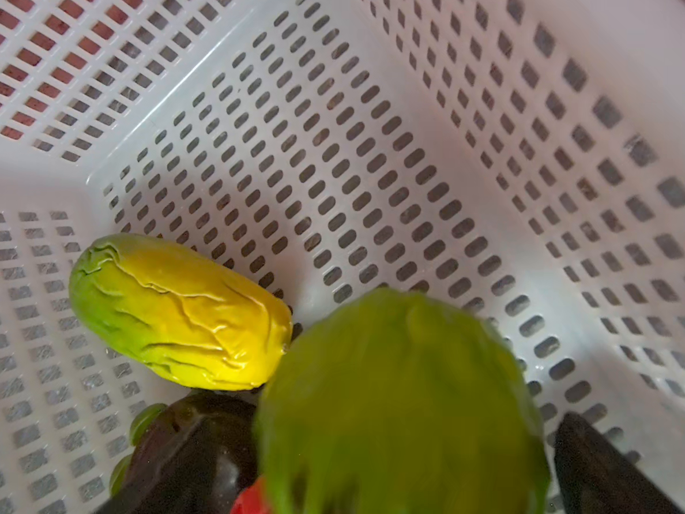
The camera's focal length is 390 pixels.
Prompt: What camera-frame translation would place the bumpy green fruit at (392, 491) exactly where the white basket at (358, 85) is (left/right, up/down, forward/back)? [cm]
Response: left: 1.4, up: 11.4, forward: 11.5

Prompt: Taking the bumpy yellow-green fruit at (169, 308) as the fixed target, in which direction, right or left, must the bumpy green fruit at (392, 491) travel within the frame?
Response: left

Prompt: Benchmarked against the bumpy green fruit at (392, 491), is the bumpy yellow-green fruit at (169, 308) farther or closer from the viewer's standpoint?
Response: farther

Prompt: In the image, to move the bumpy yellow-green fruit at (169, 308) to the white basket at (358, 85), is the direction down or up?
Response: up

